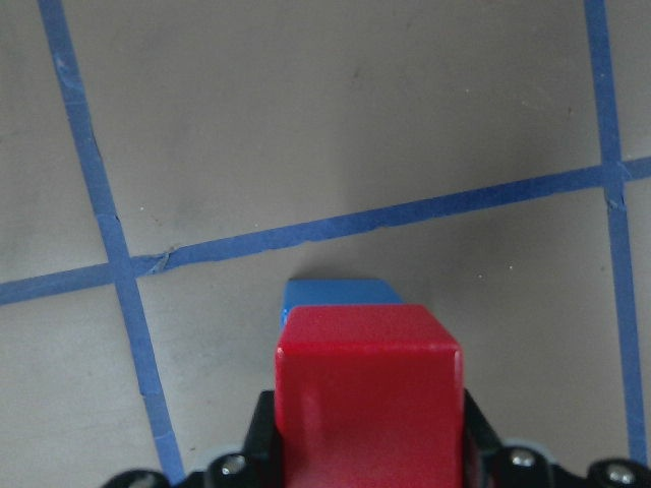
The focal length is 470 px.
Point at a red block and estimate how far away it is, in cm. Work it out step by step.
Pixel: (369, 375)
Edge pixels: (275, 396), (462, 396)
Apparent span = 462 - 275 = 187 px
Physical span: about 4.9 cm
Depth = focal length * physical span / apparent span = 470 * 4.9 / 187 = 12.3 cm
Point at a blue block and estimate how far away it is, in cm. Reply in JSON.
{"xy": [301, 292], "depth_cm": 20.8}
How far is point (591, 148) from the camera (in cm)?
22.1
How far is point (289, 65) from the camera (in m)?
0.21
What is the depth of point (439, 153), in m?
0.22
